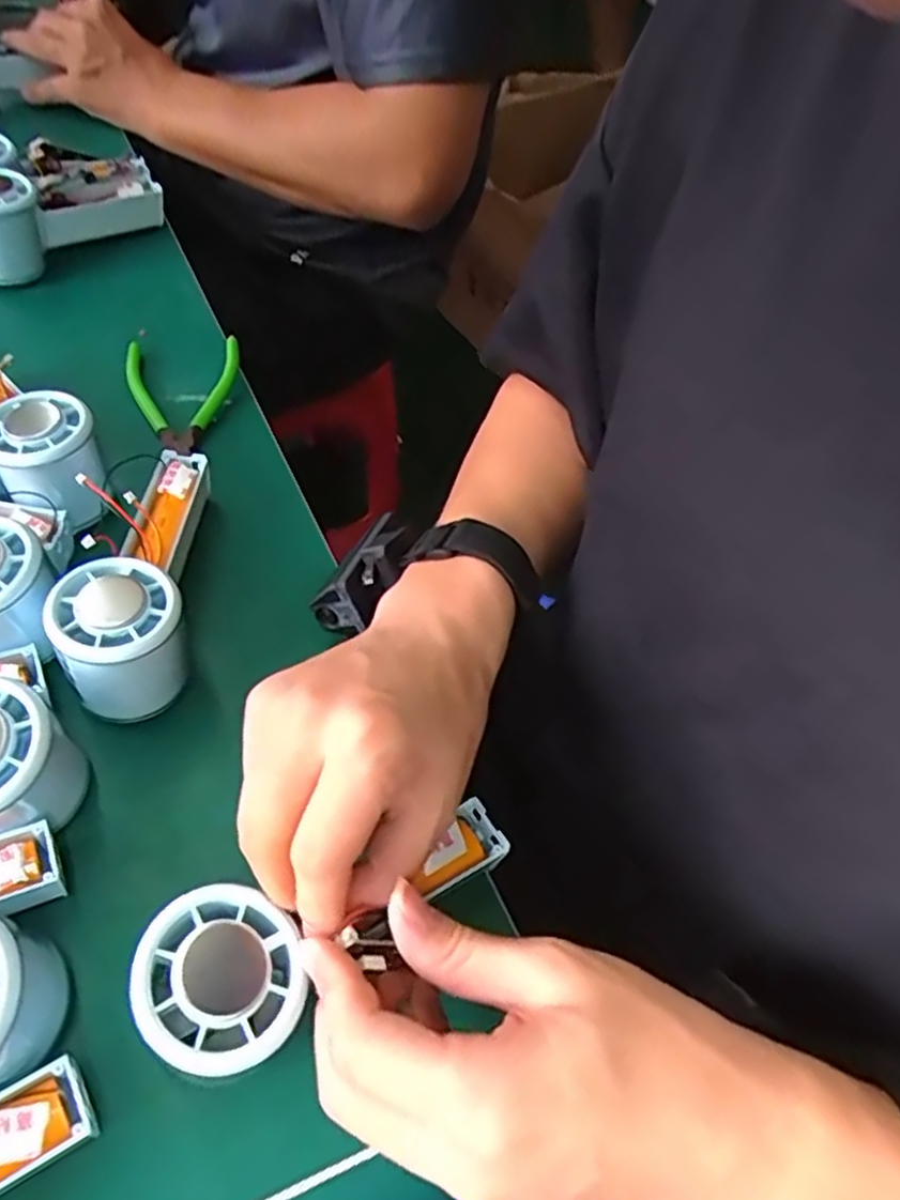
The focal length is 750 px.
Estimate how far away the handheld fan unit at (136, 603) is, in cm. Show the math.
Endpoints: (163, 451), (132, 724)
Actual span: about 13.5 cm
Apparent span = sqrt((163 - 132)^2 + (724 - 451)^2) = 275 px
Depth = focal length * actual span / apparent span = 750 * 13.5 / 275 = 36.8 cm
